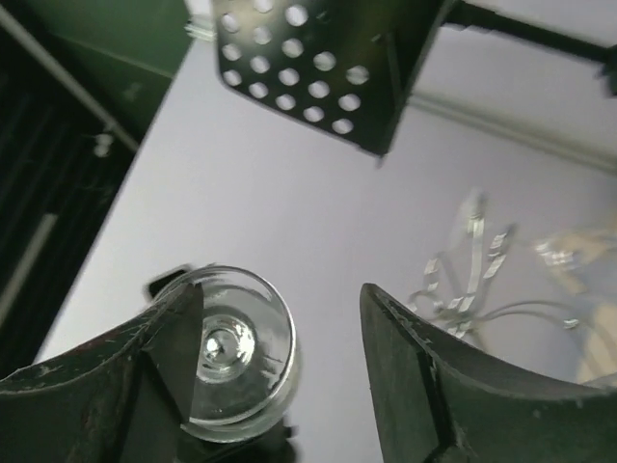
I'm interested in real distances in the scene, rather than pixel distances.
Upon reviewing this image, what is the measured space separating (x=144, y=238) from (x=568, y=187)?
2.824ft

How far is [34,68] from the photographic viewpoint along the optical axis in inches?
70.89

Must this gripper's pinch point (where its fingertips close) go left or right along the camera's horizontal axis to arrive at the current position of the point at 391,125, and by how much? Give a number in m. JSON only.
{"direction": "right", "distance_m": 0.111}

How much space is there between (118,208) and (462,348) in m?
0.888

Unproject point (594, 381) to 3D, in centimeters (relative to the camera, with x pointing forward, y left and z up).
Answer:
(67.3, -45.3, -23.8)

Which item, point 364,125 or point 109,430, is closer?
point 109,430

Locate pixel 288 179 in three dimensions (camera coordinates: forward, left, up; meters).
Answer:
(0.861, 0.042, 0.106)

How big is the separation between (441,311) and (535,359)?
490 millimetres

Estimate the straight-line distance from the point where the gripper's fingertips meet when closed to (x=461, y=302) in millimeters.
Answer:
314

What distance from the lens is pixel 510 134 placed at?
85.5cm

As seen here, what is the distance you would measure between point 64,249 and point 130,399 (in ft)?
9.424

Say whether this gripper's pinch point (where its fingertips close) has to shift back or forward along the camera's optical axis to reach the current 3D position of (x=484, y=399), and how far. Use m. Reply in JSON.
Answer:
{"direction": "back", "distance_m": 0.092}

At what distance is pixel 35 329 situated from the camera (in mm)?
2522

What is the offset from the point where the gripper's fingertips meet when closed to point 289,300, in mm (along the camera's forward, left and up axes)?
(662, 27, -113)

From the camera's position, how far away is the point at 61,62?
1868mm

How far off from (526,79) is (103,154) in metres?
2.416

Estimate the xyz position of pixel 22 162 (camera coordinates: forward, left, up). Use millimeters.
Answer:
(1991, 1419, 342)

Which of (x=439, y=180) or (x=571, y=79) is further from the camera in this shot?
(x=439, y=180)

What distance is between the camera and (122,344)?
0.086m

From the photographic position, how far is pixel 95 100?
2.219 meters

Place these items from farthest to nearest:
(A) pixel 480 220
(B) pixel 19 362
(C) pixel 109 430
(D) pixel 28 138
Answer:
(B) pixel 19 362, (D) pixel 28 138, (A) pixel 480 220, (C) pixel 109 430

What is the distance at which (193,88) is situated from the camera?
911 mm

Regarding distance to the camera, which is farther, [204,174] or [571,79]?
[204,174]

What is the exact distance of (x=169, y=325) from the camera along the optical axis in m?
0.101

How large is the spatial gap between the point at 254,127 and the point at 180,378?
2.698 ft

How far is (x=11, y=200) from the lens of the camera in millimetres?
2011

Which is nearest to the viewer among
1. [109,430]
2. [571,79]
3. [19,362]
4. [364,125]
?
[109,430]
